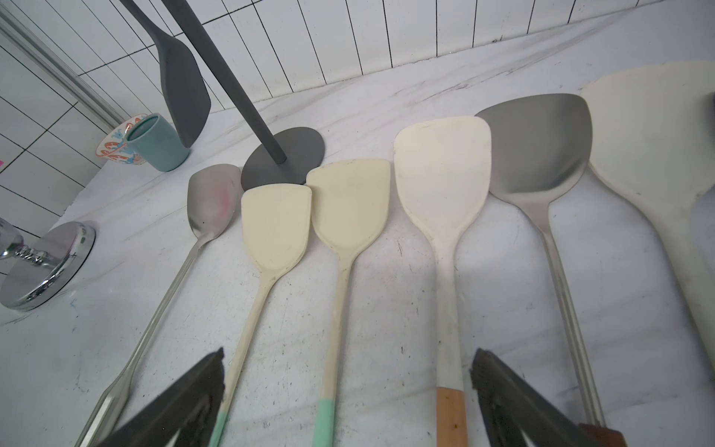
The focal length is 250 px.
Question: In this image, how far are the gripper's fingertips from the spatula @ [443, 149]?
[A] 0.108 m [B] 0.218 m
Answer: B

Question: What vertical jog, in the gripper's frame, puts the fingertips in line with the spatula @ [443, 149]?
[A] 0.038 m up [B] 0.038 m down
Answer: A

